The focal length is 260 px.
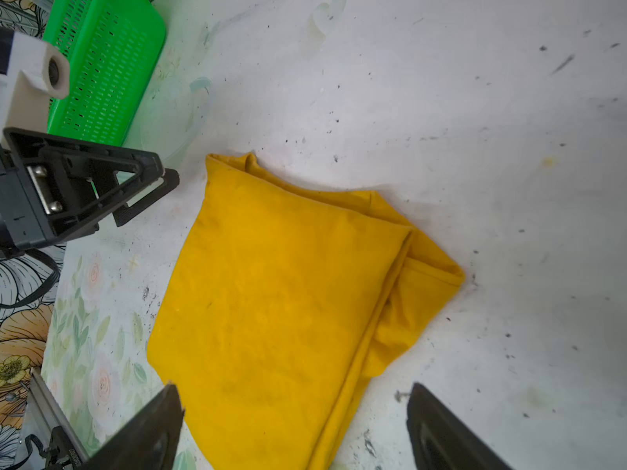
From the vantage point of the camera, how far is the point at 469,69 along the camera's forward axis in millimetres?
179

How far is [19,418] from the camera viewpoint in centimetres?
50.9

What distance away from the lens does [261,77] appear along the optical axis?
281mm

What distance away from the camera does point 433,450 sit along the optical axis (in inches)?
2.99

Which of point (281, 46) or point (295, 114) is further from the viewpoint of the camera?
point (281, 46)

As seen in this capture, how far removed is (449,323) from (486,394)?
3.7 cm

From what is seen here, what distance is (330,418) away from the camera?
0.527ft

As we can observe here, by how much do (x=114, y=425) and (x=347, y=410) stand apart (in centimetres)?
36.1

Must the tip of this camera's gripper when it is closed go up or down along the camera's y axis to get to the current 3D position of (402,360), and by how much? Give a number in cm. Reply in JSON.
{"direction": "down", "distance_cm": 1.9}

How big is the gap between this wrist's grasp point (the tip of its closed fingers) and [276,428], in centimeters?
11.2

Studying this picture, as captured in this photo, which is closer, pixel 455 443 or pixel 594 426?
pixel 455 443

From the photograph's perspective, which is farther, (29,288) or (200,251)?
(29,288)

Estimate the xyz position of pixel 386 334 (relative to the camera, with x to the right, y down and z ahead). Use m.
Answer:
(0.044, 0.057, 0.161)

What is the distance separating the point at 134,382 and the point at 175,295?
0.165 meters

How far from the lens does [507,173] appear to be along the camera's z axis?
0.159 meters

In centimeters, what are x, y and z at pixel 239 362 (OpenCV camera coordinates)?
(-5.9, 9.4, 19.8)

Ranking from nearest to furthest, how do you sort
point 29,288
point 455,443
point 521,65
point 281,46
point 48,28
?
1. point 455,443
2. point 521,65
3. point 281,46
4. point 48,28
5. point 29,288

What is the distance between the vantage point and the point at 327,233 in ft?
0.612

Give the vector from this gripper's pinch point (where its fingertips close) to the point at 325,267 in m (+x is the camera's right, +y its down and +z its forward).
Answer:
(0.016, -0.033, 0.090)

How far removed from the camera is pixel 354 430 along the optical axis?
17.3 cm

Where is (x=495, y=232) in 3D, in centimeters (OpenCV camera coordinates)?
(10.1, -0.1, 15.7)

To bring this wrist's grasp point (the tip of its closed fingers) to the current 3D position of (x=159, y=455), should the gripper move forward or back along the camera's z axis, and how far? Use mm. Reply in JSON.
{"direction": "back", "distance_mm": 19}

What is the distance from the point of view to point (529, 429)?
134 millimetres

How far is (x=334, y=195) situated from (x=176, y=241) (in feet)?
0.711

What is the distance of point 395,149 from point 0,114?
27.4 centimetres

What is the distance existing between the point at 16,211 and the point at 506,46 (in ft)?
1.020

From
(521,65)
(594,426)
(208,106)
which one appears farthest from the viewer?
(208,106)
